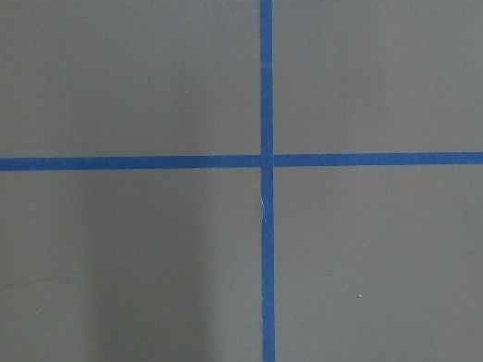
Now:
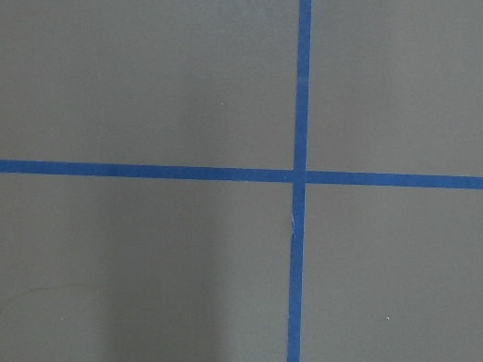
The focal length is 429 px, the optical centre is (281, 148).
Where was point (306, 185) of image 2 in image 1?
[274, 168]
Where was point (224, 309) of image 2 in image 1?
[198, 295]
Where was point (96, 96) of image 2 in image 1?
[59, 90]
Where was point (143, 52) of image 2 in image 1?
[104, 43]
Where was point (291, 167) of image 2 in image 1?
[258, 152]
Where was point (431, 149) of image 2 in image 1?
[397, 128]
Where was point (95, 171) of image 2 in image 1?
[62, 165]
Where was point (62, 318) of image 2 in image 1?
[37, 312]
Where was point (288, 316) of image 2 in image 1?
[262, 298]
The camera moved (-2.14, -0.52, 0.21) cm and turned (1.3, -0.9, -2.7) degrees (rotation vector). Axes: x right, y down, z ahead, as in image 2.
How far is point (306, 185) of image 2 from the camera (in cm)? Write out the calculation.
Match in image 1: (274, 168)
Lens distortion: small
Corrected for the turn = (274, 168) rotated by (-1.3, 0.9, 2.7) degrees = (280, 178)
Disparity in x = 280 - 306 = -26 px
Pixels from centre = 280 - 281 = -1 px
Depth = (focal length * move right - pixels from centre * move ahead) / disparity = (429 * (-2.14) - (-1) * 0.21) / (-26) = (-918.06 - (-0.21)) / (-26) = -917.85 / (-26) = 35.3 cm
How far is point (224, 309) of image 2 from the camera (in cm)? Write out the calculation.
Match in image 1: (198, 295)
Lens distortion: small
Corrected for the turn = (198, 295) rotated by (-1.3, 0.9, 2.7) degrees = (197, 302)
Disparity in x = 197 - 224 = -27 px
Pixels from centre = 197 - 281 = -84 px
Depth = (focal length * move right - pixels from centre * move ahead) / disparity = (429 * (-2.14) - (-84) * 0.21) / (-27) = (-918.06 - (-17.64)) / (-27) = -900.42 / (-27) = 33.3 cm
